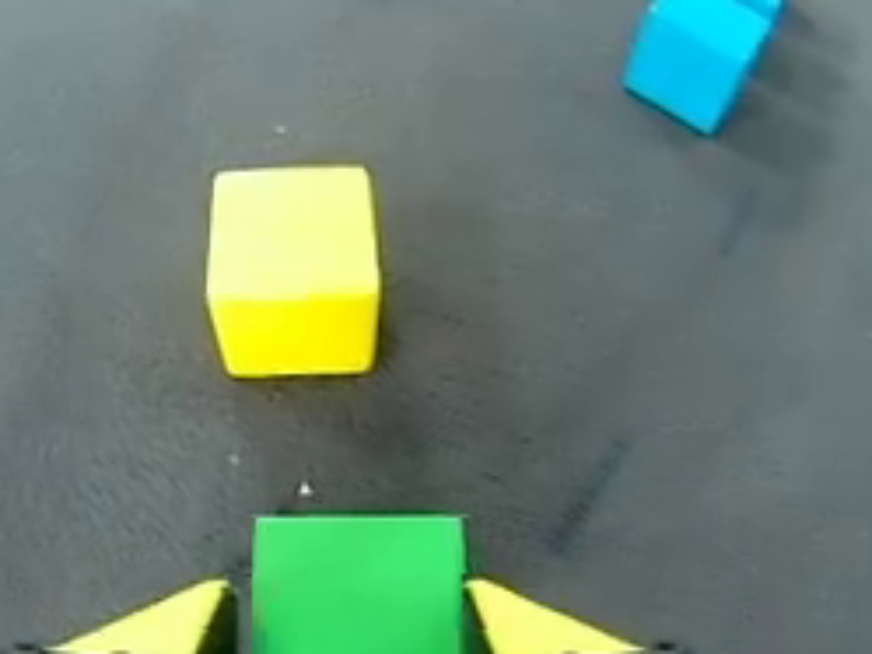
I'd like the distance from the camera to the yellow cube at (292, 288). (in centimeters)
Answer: 12.7cm
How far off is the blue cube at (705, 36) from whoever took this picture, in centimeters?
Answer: 17.5cm
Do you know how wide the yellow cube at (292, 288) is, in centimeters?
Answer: 3.0cm
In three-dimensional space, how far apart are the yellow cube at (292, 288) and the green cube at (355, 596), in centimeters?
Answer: 5.3cm
